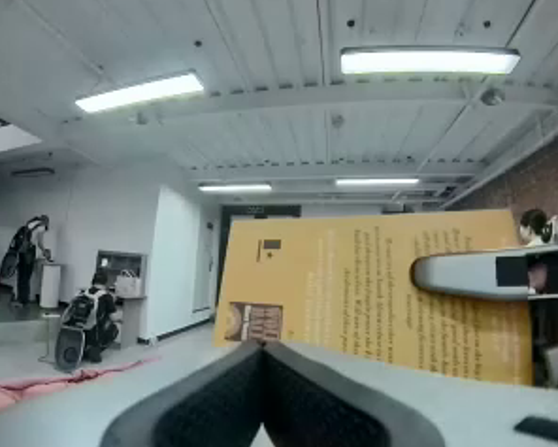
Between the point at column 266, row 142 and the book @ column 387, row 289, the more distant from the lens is the point at column 266, row 142.
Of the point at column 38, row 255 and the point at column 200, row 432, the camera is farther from the point at column 38, row 255.
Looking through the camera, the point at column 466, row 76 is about 7.0 ft away.
